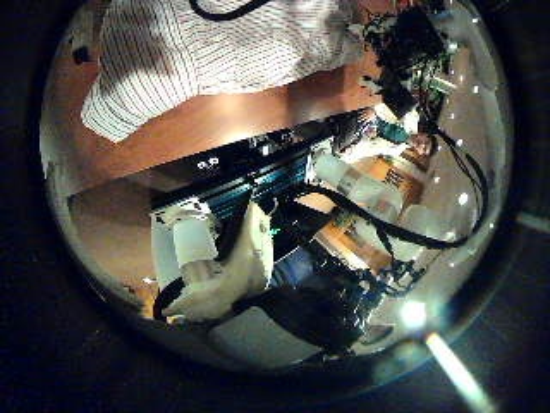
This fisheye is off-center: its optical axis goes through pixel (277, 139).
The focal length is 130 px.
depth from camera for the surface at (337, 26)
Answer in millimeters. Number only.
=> 187
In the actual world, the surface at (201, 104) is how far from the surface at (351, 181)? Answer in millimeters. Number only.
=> 399
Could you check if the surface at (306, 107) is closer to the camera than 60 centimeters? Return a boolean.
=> True
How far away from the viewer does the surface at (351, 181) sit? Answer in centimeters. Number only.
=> 33.4
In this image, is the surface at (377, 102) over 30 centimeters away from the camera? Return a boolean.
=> True
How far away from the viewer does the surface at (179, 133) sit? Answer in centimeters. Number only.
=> 14.4
